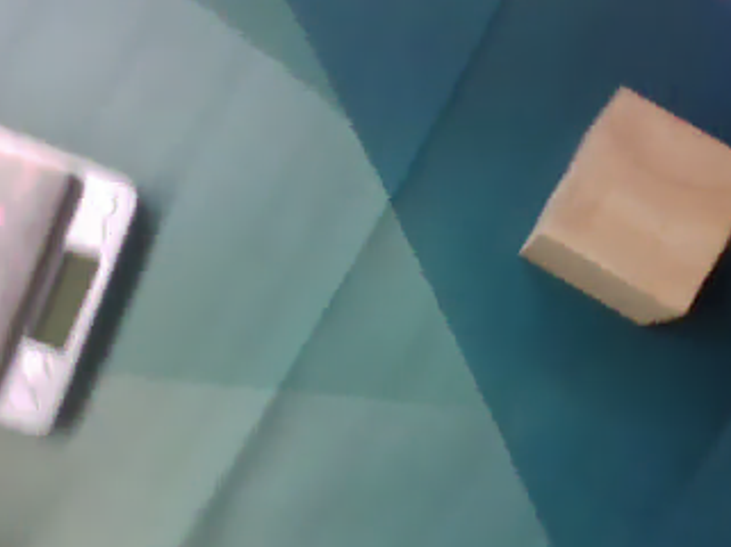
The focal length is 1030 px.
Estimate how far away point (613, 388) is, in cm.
42.0
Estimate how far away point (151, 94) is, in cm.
40.8
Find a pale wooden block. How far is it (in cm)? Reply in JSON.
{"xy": [656, 188], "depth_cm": 36.1}
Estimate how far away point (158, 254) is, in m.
0.408
